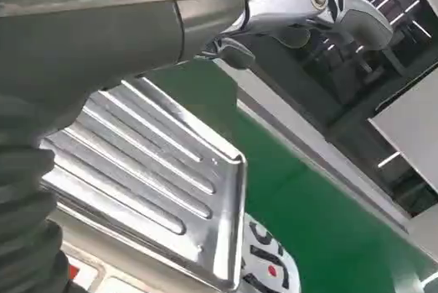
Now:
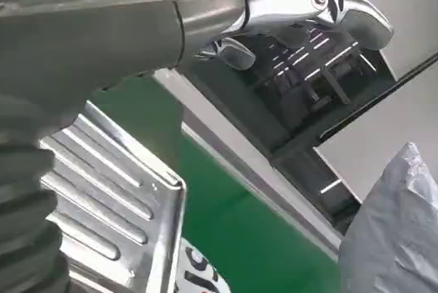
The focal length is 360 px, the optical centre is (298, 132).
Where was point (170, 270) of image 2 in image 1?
[236, 245]
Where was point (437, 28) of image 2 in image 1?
out of view
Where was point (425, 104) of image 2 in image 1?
out of view
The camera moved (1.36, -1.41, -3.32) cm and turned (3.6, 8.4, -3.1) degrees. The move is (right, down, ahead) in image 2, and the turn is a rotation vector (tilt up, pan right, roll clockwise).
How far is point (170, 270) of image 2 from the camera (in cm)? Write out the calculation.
Match in image 1: (236, 245)
Lens distortion: small
Corrected for the turn = (236, 245) rotated by (-3.6, -8.4, 3.1) degrees = (171, 270)
Shift in x = 171 - 170 = 1 px, too small to triangulate
Estimated depth ≈ 43.4 cm
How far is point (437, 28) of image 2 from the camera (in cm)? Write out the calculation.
Match in image 1: out of view, so can't triangulate
Estimated depth ≈ 272.5 cm
